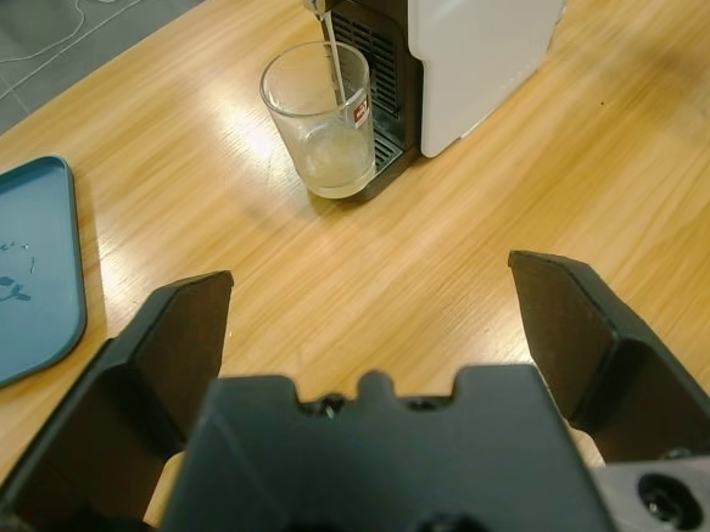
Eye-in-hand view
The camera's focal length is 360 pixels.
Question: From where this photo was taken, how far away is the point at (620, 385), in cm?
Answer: It's roughly 7.2 cm from the lens.

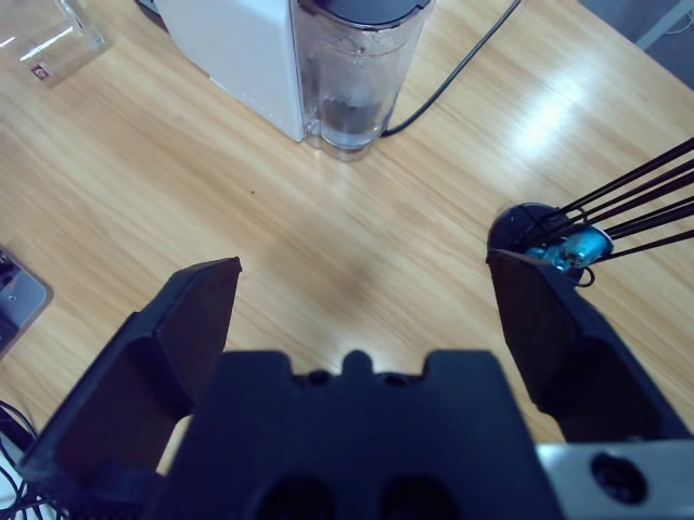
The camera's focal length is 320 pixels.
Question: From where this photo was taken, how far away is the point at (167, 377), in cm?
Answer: It's roughly 7.8 cm from the lens.

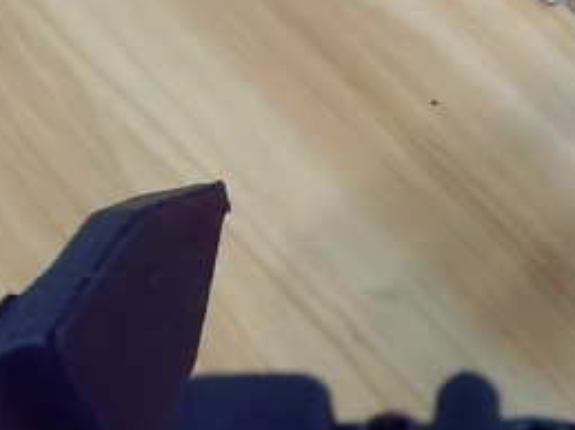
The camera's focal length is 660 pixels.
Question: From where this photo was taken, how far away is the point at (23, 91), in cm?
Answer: It's roughly 34.8 cm from the lens.

